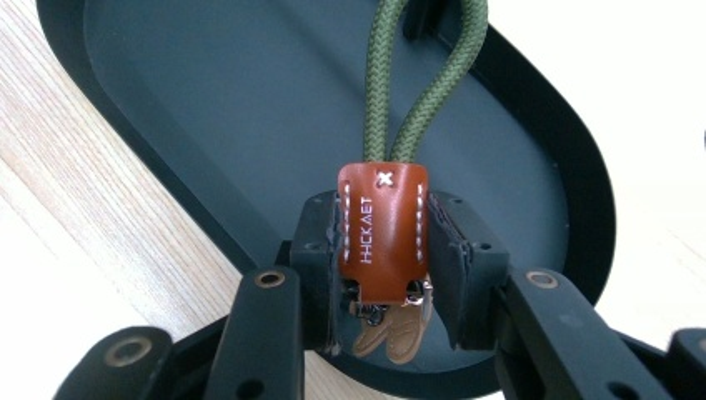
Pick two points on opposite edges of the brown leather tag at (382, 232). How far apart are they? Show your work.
Physical size ≈ 3.2 cm
Edge pixels: (382, 162), (382, 302)
Apparent size = 302 - 162 = 140 px
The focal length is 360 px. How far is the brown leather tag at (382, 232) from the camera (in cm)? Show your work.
Depth = focal length × physical size / apparent size = 360 × 3.2 / 140 = 8.2 cm
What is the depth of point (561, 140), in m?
0.170
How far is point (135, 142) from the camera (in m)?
0.180
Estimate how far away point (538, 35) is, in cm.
19.8
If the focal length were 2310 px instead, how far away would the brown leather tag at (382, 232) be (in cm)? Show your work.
Depth = focal length × physical size / apparent size = 2310 × 3.2 / 140 = 52.8 cm
